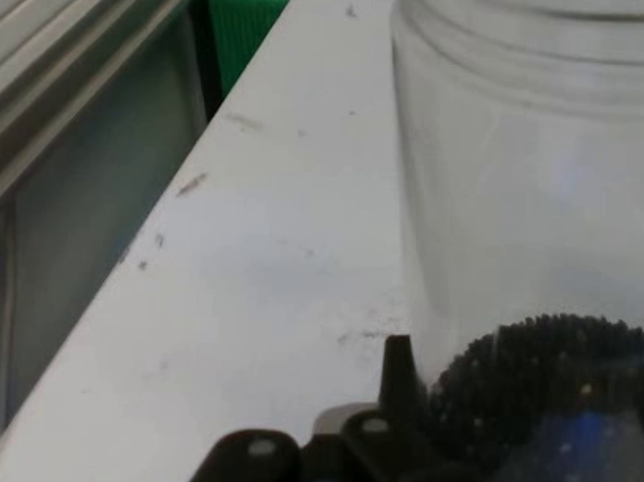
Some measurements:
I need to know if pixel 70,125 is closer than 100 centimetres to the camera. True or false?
True.
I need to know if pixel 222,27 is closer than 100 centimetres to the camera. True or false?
True.
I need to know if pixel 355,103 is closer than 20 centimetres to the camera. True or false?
False.
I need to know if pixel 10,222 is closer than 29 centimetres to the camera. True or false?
False.
